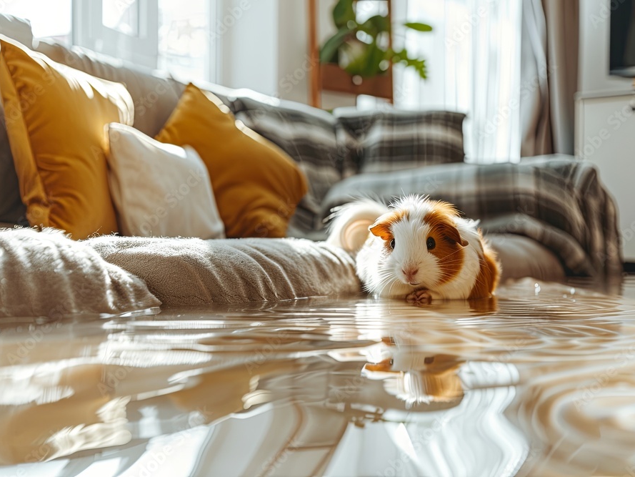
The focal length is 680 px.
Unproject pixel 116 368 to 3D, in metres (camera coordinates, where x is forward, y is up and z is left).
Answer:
(0.53, -0.10, 0.16)

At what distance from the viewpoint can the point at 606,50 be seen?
12.5ft

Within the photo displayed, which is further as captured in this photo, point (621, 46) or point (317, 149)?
point (621, 46)

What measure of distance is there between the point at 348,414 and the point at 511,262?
142 cm

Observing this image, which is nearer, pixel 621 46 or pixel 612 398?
pixel 612 398

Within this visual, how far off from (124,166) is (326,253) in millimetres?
560

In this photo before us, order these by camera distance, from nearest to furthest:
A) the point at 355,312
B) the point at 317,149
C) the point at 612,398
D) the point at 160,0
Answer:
the point at 612,398 < the point at 355,312 < the point at 317,149 < the point at 160,0

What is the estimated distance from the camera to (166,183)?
5.29 feet

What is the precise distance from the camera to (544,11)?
4093 mm

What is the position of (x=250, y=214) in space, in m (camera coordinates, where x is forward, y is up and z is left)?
(1.87, 0.07, 0.18)

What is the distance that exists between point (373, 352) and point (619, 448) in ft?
0.90

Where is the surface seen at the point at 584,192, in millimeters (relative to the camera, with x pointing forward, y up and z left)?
(2130, 146, -838)

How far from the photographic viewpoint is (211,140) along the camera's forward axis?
1.91m

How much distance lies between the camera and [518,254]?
179cm

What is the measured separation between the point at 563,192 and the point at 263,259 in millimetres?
1292

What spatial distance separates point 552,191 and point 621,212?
5.04 ft

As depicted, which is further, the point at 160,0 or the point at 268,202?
the point at 160,0

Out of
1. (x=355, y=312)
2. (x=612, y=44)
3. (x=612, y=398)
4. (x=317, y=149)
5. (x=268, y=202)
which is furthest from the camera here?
(x=612, y=44)

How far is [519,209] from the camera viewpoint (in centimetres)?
208

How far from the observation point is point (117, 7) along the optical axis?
2827mm

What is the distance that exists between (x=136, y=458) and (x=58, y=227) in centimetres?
117

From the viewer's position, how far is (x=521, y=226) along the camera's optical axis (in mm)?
2029

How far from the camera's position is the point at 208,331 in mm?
725
